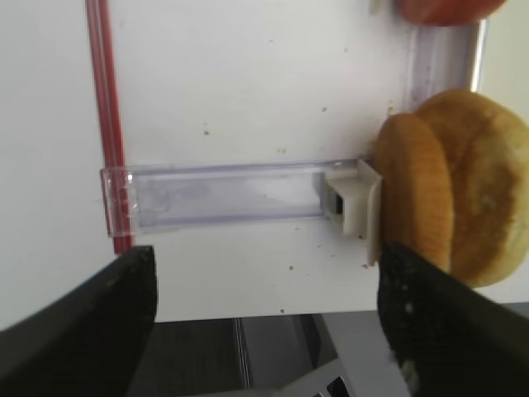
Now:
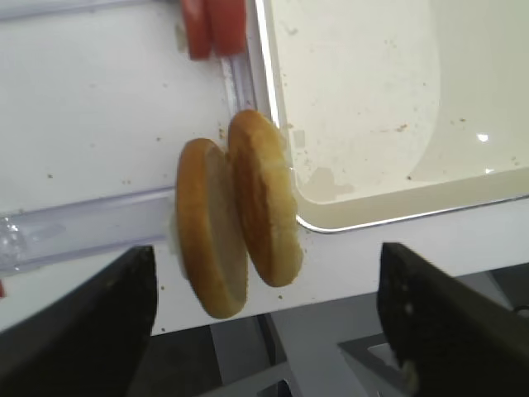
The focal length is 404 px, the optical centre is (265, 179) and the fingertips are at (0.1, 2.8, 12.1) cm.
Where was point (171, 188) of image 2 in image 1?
[333, 163]
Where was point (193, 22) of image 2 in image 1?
out of view
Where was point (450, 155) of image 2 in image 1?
out of view
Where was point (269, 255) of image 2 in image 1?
[486, 253]
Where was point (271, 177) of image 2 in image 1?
[525, 167]
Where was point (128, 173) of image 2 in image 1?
[285, 141]
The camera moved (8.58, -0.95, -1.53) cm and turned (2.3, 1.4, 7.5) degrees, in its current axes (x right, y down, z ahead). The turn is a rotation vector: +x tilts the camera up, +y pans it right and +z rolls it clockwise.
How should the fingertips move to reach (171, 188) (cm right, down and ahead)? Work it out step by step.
In image 1: (333, 163)
Lens distortion: small
Corrected for the turn = (333, 163) rotated by (-2.3, -1.4, -7.5) degrees = (321, 171)
Parallax in x = 321 - 171 = 150 px
Pixels from centre = 321 - 265 = 56 px
Depth = (focal length × move right - pixels from centre × move ahead) / parallax = (404 × 8.58 - 56 × (-1.53)) / 150 = (3466.32 - (-85.68)) / 150 = 3552 / 150 = 23.7 cm
Right of the camera = (x - centre x) × depth / focal length = (171 - 265) × 23.7 / 404 = -5.5 cm
Down from the camera = (y - centre y) × depth / focal length = (188 - 179) × 23.7 / 404 = 0.5 cm
From the fingertips = (right, down, depth) - fingertips = (-5.5, 0.5, 23.7) - (0.1, 2.8, 12.1) = (-5.6, -2.3, 11.6) cm
Between the fingers? no
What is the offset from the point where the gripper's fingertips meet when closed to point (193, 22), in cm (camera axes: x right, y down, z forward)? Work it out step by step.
In image 1: out of view, so can't triangulate
Depth ≈ 17.4 cm
Right of the camera = (x - centre x) × depth / focal length = (193 - 265) × 17.4 / 404 = -3.1 cm
Down from the camera = (y - centre y) × depth / focal length = (22 - 179) × 17.4 / 404 = -6.8 cm
From the fingertips = (right, down, depth) - fingertips = (-3.1, -6.8, 17.4) - (0.1, 2.8, 12.1) = (-3.2, -9.6, 5.3) cm
Between the fingers? no
